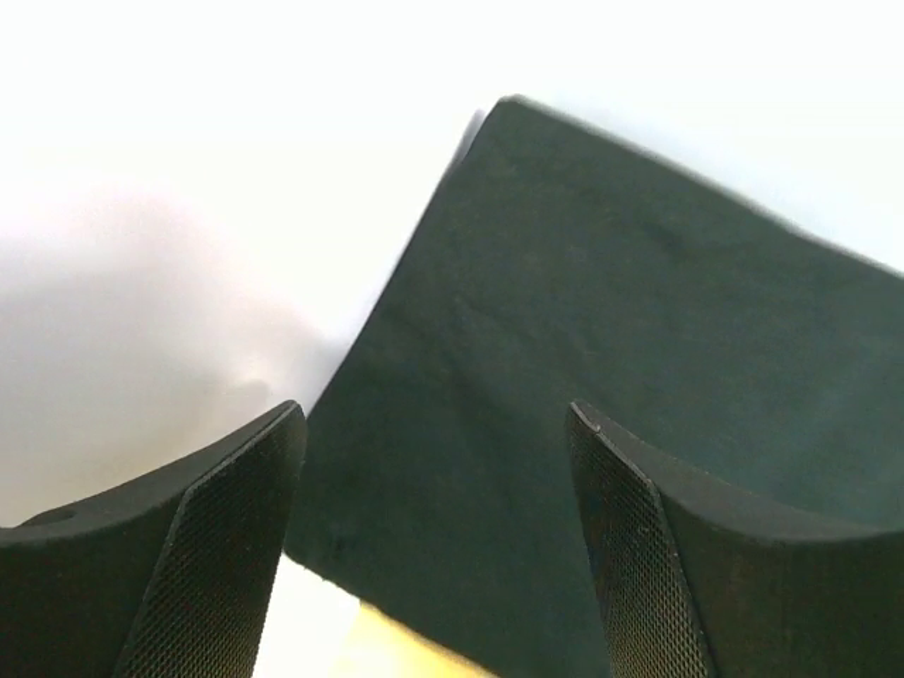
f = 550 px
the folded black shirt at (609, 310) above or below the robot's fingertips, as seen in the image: above
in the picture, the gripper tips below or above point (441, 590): above
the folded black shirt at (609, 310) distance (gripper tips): 14cm
